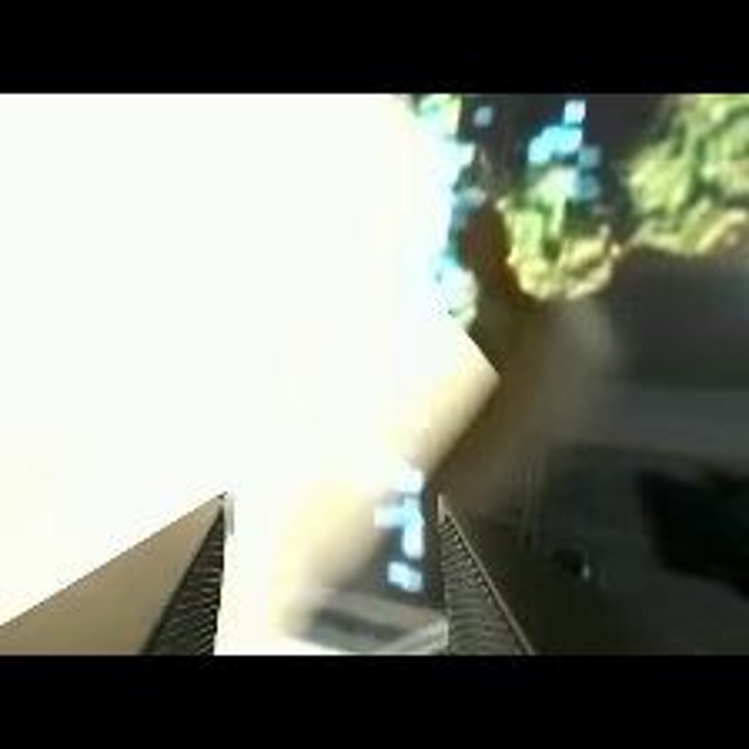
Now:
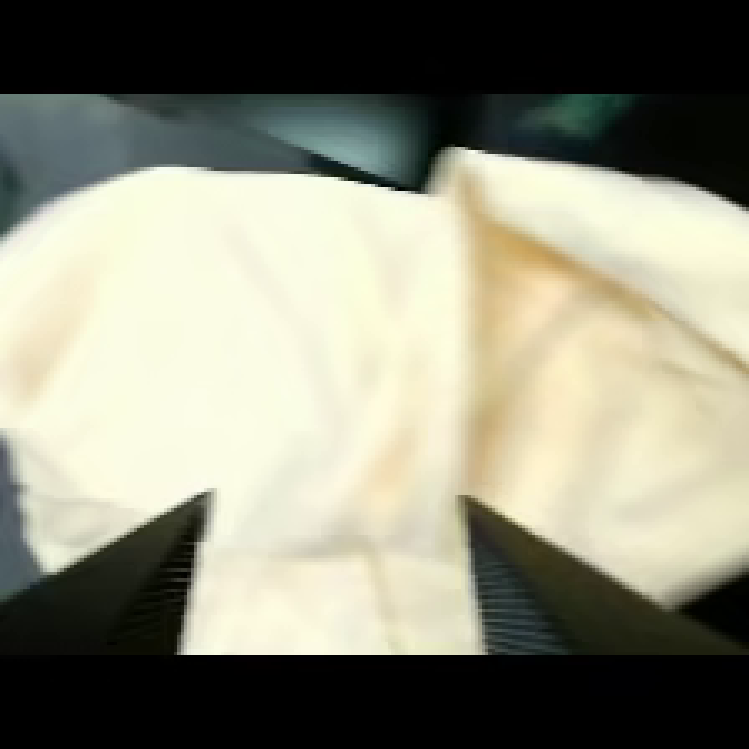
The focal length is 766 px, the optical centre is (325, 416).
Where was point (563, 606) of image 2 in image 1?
on the gripper
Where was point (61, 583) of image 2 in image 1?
on the gripper
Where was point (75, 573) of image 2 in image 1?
on the gripper
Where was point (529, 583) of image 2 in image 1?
on the gripper
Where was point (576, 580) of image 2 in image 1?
on the gripper
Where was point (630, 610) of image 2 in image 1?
on the gripper
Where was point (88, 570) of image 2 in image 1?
on the gripper
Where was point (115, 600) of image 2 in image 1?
on the gripper
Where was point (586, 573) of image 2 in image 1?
on the gripper
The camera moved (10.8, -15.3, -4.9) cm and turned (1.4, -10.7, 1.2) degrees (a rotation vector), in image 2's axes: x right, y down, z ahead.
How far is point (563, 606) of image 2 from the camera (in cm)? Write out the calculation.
In image 1: it moves with the camera, so can't triangulate
Estimated depth: about 11.5 cm
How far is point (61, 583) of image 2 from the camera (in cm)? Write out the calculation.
In image 1: it moves with the camera, so can't triangulate
Estimated depth: about 12.0 cm
